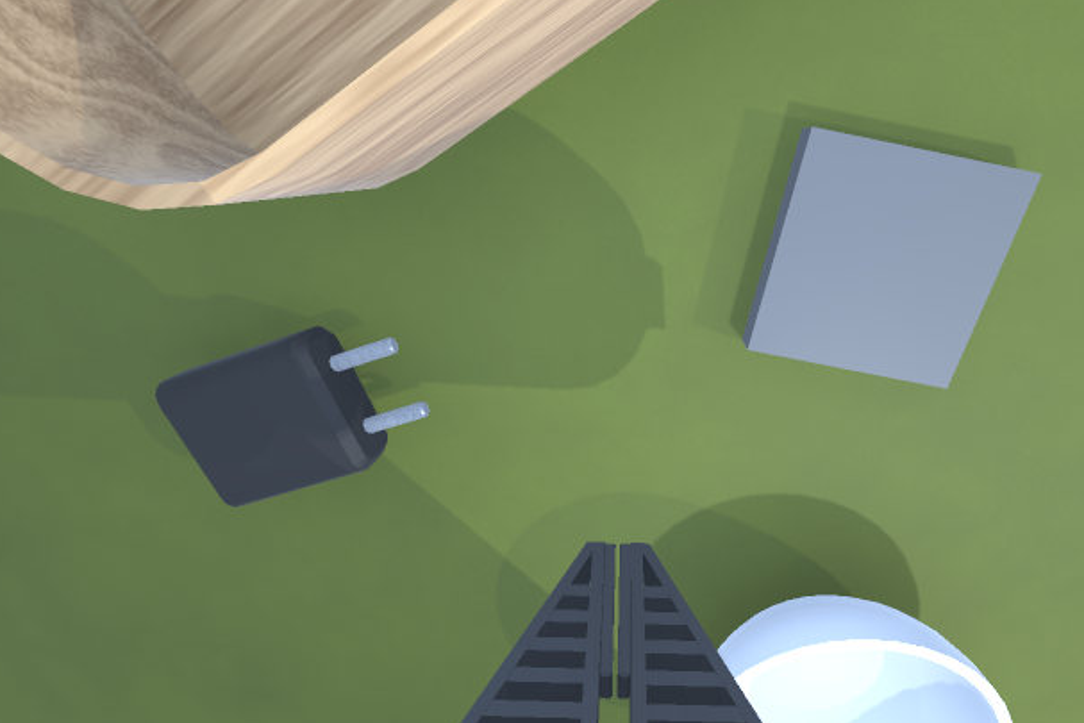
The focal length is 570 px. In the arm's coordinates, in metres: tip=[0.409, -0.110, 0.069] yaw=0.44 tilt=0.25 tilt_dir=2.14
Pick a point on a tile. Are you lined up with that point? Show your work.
Tile: pixel (884, 256)
Spot straight below the gripper: (625, 445)
Error right in the image: about 0.060 m
Error up in the image: about 0.058 m
Image right, in the arm's axes = (cos(yaw), sin(yaw)) = (cos(0.44), sin(0.44)) = (0.905, 0.426)
Image up, in the arm's axes = (-sin(yaw), cos(yaw)) = (-0.426, 0.905)
Move = error right * image right + error up * image up = 0.060 * (0.905, 0.426) + 0.058 * (-0.426, 0.905) = (0.030, 0.078) m
New position = tip + move = (0.409, -0.110) + (0.030, 0.078) = (0.439, -0.032) m
Distance to move = sqrt(0.030^2 + 0.078^2) = 0.084 m
Lined up (within 0.02 m)? 0.084 >= 0.02, so no
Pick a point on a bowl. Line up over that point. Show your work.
Bowl: pixel (872, 709)
Spot straight below the gripper: (625, 445)
Error right in the image: about 0.085 m
Error up in the image: about -0.092 m
Image right, in the arm's axes = (cos(yaw), sin(yaw)) = (cos(0.44), sin(0.44)) = (0.905, 0.426)
Image up, in the arm's axes = (-sin(yaw), cos(yaw)) = (-0.426, 0.905)
Move = error right * image right + error up * image up = 0.085 * (0.905, 0.426) + (-0.092) * (-0.426, 0.905) = (0.116, -0.047) m
New position = tip + move = (0.409, -0.110) + (0.116, -0.047) = (0.525, -0.157) m
Distance to move = sqrt(0.116^2 + (-0.047)^2) = 0.125 m
Lined up before the move (within 0.02 m)? 0.125 >= 0.02, so no
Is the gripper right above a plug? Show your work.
Plug: pixel (281, 415)
Spot straight below the gripper: (625, 445)
Error right in the image: about -0.089 m
Error up in the image: about 0.015 m
Image right, in the arm's axes = (cos(yaw), sin(yaw)) = (cos(0.44), sin(0.44)) = (0.905, 0.426)
Image up, in the arm's axes = (-sin(yaw), cos(yaw)) = (-0.426, 0.905)
Move = error right * image right + error up * image up = -0.089 * (0.905, 0.426) + 0.015 * (-0.426, 0.905) = (-0.087, -0.024) m
New position = tip + move = (0.409, -0.110) + (-0.087, -0.024) = (0.322, -0.134) m
Distance to move = sqrt((-0.087)^2 + (-0.024)^2) = 0.090 m
Lined up (within 0.02 m)? 0.090 >= 0.02, so no
